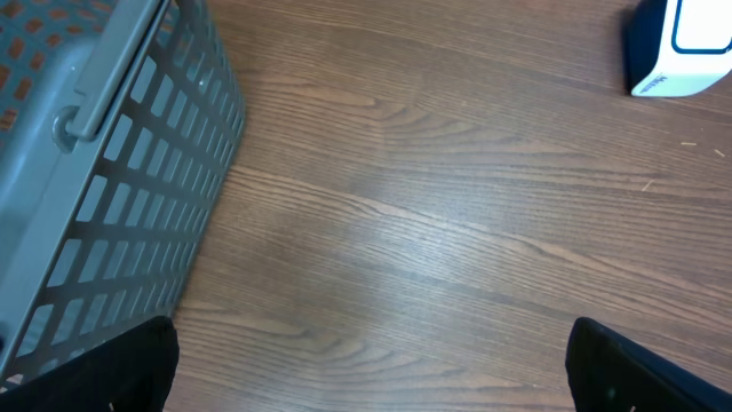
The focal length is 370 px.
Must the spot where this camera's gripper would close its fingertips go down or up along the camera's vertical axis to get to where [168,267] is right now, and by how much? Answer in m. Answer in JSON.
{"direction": "down", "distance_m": 0.023}

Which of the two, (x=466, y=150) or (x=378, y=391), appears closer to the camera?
(x=378, y=391)

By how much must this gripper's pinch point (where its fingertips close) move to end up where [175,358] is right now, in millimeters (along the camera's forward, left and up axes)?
(0, 49, -6)

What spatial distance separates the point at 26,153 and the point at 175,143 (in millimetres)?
294

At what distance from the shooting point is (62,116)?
1.390 ft

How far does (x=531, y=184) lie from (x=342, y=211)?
0.23 m

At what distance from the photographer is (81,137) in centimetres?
17.7

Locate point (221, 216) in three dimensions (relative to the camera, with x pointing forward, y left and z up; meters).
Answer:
(0.438, 0.173, -0.011)

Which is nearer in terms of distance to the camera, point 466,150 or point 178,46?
point 178,46

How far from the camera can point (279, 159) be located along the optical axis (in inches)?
17.65

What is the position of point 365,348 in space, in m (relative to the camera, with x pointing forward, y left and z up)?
(0.420, 0.003, -0.160)

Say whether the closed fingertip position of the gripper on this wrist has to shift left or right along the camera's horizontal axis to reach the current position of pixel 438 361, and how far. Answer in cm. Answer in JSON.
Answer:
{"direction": "right", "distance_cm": 8.1}

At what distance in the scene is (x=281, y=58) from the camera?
0.47 metres

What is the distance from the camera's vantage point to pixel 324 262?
0.43 meters

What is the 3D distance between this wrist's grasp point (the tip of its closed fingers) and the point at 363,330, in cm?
34.5

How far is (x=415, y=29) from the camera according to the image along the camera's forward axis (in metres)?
0.47

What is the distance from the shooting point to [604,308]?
0.43 meters

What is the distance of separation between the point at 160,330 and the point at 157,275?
28.3 cm

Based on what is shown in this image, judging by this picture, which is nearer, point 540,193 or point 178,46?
point 178,46

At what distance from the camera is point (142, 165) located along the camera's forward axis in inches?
9.57

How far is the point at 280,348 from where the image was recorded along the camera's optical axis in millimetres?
419

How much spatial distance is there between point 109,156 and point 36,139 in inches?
12.64

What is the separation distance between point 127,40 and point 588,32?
20.65 inches

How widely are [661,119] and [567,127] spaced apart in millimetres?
123

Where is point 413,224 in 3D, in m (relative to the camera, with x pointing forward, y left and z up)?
(0.440, -0.054, -0.021)
